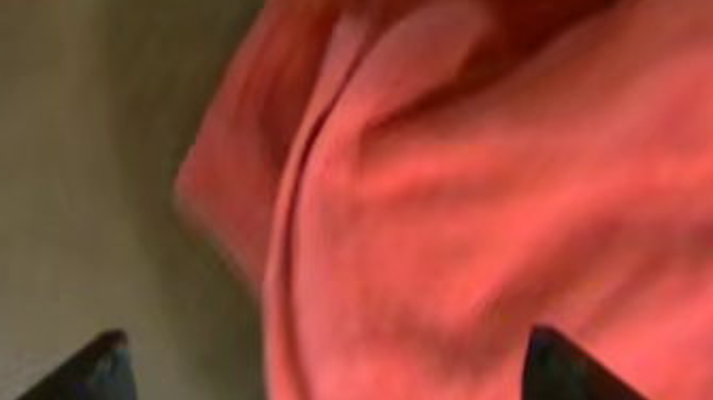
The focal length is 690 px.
gripper axis vs the red cloth at pixel (482,201): inside 2.1 centimetres? Answer: no
How much farther forward along the approach axis is the red cloth at pixel (482,201) than the fingertips? Report lengths in centimetres. Roughly is fine. Digits only. Answer: 7
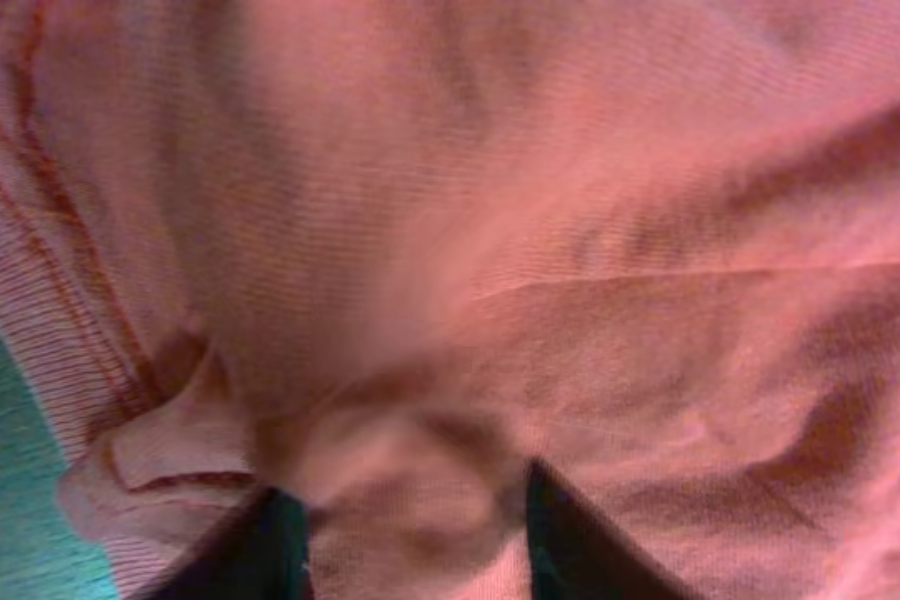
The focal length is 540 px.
gripper axis vs the cloth at pixel (377,247): inside 2 centimetres? Answer: no
